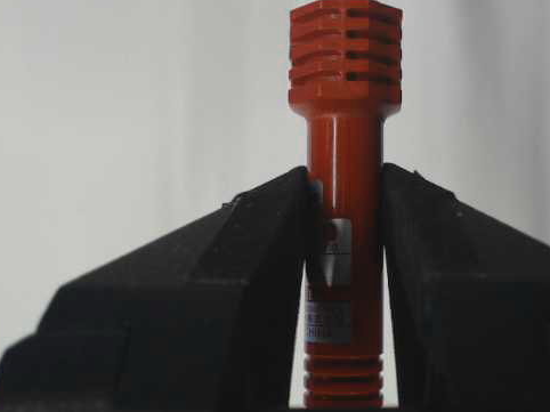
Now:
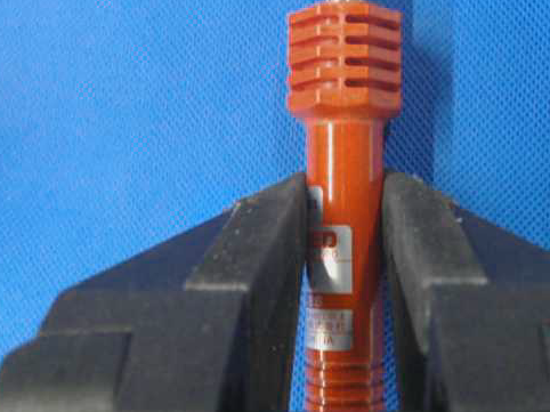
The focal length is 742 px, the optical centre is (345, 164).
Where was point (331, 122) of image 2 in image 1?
moved
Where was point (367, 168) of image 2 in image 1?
moved
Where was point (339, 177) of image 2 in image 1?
moved
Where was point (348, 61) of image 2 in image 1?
moved
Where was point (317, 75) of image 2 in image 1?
moved
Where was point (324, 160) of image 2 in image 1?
moved
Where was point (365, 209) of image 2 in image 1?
moved
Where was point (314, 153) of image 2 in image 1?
moved
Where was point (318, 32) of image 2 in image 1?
moved
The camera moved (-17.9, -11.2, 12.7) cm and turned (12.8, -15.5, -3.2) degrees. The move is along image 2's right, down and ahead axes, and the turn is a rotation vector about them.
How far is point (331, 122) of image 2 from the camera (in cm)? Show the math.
Match in image 1: it moved, so can't triangulate
Depth ≈ 14.9 cm
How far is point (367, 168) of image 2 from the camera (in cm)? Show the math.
Match in image 1: it moved, so can't triangulate
Depth ≈ 14.9 cm
